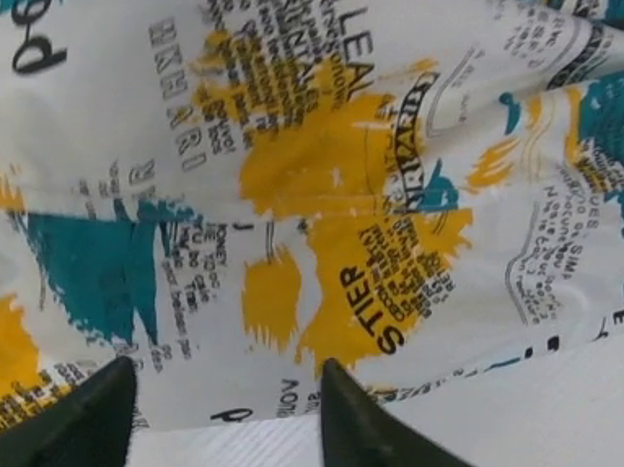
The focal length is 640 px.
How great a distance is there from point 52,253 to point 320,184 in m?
0.09

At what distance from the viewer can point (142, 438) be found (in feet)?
0.78

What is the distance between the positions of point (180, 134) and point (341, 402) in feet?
0.38

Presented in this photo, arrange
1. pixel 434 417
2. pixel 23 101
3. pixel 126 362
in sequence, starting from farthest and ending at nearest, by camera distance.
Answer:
pixel 434 417
pixel 23 101
pixel 126 362

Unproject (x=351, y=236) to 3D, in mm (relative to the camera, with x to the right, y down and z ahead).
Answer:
(13, 1, 219)

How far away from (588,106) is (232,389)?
157mm

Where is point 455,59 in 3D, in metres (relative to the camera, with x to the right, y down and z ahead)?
(0.046, -0.057, 0.221)

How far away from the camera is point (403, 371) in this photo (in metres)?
0.24

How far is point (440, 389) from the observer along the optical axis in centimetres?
27.5

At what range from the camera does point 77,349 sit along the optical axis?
0.20 m

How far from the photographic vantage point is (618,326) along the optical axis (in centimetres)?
28.1

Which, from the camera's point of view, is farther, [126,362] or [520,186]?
[520,186]

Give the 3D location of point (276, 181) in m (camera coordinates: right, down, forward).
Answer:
(-0.012, -0.016, 0.208)

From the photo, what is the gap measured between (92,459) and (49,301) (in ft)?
0.34

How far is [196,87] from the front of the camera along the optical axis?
195 millimetres

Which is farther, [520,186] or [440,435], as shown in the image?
[440,435]

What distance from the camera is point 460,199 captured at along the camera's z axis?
0.743 ft

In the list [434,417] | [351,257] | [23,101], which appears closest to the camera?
[23,101]

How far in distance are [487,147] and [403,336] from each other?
72 millimetres

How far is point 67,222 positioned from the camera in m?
0.19

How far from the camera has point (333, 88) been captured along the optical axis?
0.678 feet

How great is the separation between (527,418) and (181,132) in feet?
0.66
